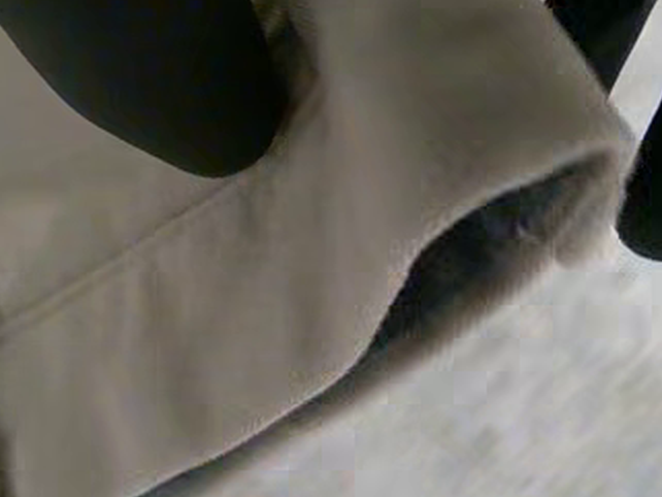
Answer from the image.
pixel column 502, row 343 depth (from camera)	26.5 inches.
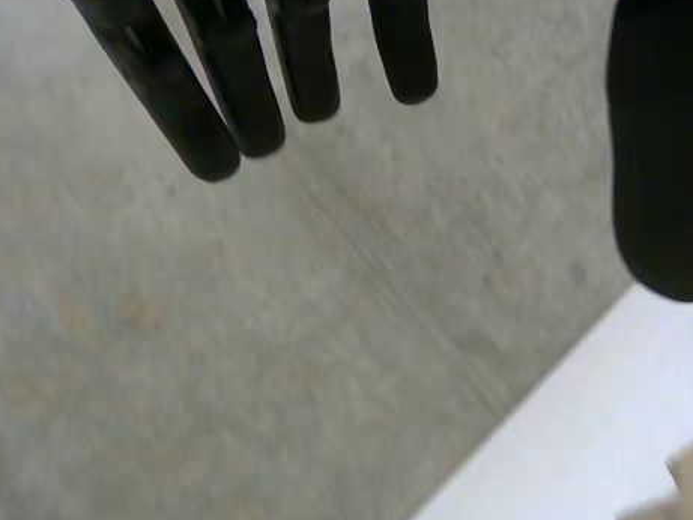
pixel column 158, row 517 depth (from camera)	26.7 inches.
